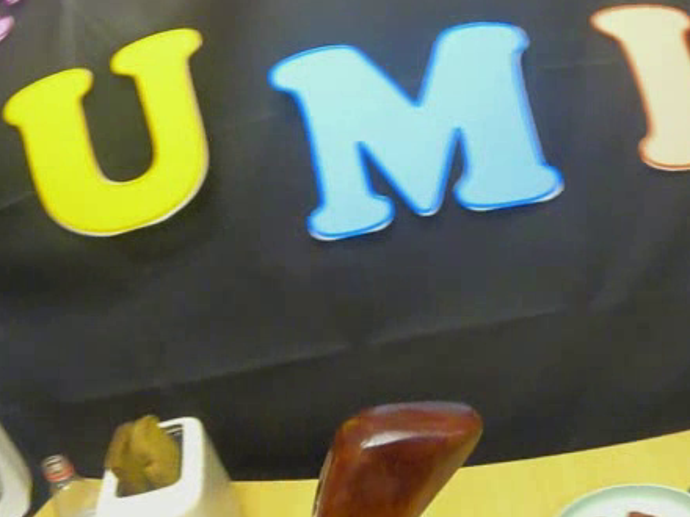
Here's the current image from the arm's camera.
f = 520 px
Q1. Tell me the distance from the viewpoint to point (x=356, y=462). I need it in cm. Tell me briefly.
A1. 7.7 centimetres.

Q2. As seen in the photo, which lies farther from the camera: the spoon at (x=380, y=502) or point (x=72, y=229)? Answer in a sentence.
A2. I'd go with point (x=72, y=229).

Q3. Estimate the distance that separates point (x=228, y=148) and the spoon at (x=380, y=502). I need it in cm. Tell me briefly.
A3. roughly 63.3 centimetres

Q4. Distance from camera to point (x=18, y=187): does it exceed 30 centimetres? (Y/N)
A4. Y

Q5. Can you tell how far point (x=201, y=263) is from the camera (cm)? Tell me briefly.
A5. Depth: 67.7 centimetres.

